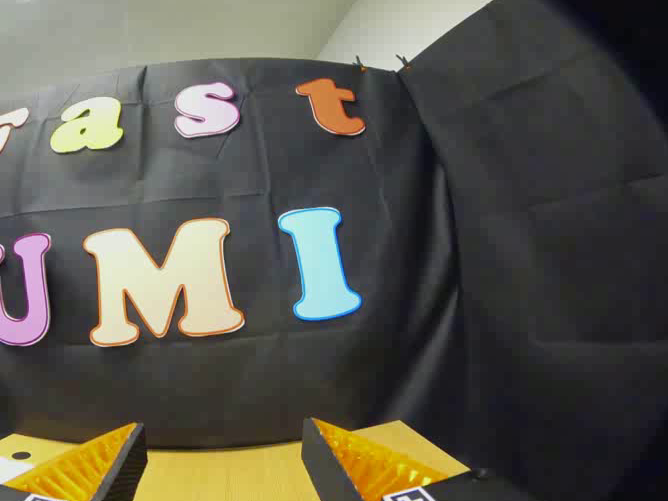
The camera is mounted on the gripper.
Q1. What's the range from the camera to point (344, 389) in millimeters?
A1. 729 mm

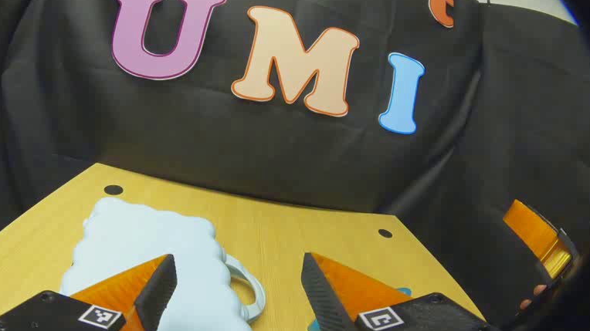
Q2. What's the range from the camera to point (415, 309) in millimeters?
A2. 76 mm

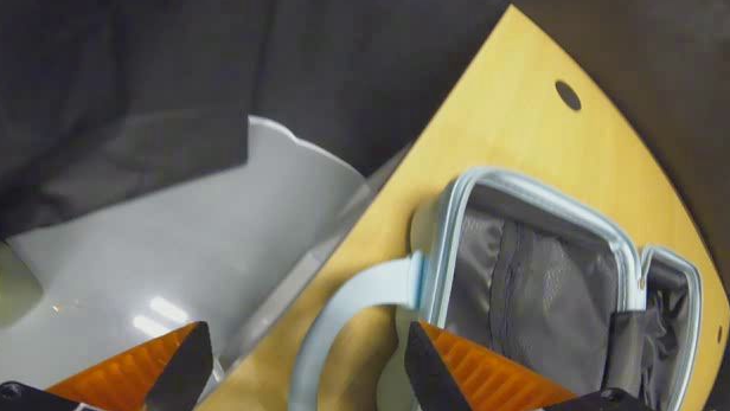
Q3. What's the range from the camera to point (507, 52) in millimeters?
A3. 426 mm

